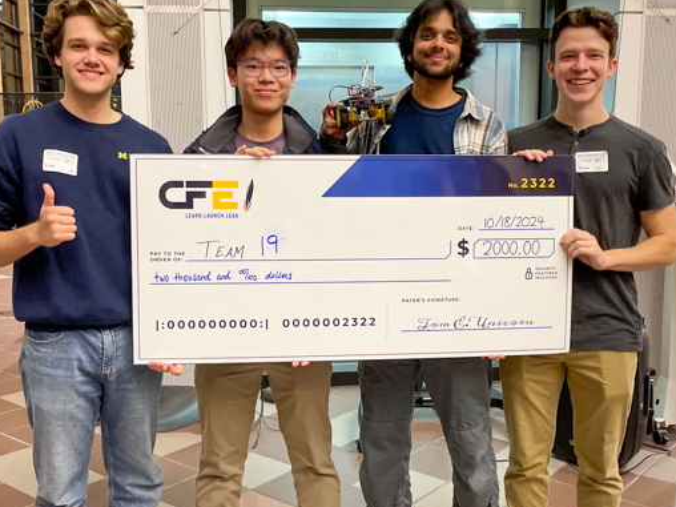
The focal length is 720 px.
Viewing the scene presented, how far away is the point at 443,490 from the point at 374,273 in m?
1.43

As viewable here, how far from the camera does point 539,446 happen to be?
211cm

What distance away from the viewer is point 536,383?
6.90 feet

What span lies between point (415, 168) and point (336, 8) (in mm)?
2734

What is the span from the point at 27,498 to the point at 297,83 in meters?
2.72

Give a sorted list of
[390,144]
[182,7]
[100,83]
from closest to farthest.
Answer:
[100,83] → [390,144] → [182,7]

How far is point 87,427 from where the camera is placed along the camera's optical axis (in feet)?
6.19

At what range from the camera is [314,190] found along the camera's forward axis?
6.41 ft

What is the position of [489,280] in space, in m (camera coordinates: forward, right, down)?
(2.03, 0.42, 0.08)

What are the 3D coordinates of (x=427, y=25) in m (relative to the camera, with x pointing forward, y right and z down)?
(2.01, 0.25, -0.63)

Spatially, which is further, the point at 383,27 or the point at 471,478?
the point at 383,27

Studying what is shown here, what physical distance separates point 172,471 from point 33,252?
1.73m

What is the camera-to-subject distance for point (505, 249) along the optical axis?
2023 millimetres

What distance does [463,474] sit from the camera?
209cm

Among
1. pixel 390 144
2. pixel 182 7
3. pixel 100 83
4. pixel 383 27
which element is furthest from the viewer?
pixel 383 27

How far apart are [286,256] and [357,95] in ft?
2.06

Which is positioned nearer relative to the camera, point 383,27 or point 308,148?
point 308,148

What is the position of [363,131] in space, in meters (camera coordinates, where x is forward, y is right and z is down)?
(2.17, 0.08, -0.37)

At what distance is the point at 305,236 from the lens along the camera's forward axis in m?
1.97

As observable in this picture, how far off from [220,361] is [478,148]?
36.9 inches

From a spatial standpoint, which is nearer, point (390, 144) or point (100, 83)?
point (100, 83)

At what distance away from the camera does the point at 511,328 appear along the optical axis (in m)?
2.02

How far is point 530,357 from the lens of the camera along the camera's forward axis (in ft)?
6.87
